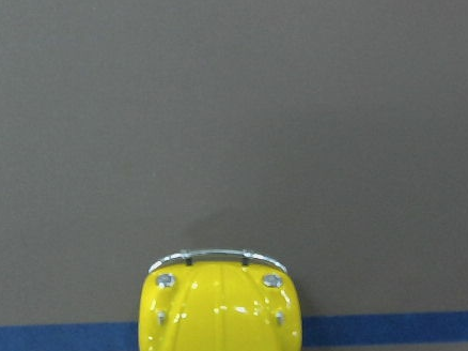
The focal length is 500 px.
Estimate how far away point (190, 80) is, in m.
0.18
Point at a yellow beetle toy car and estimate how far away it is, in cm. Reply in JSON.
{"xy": [219, 323], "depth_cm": 12.8}
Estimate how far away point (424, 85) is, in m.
0.18
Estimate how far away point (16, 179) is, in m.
0.17
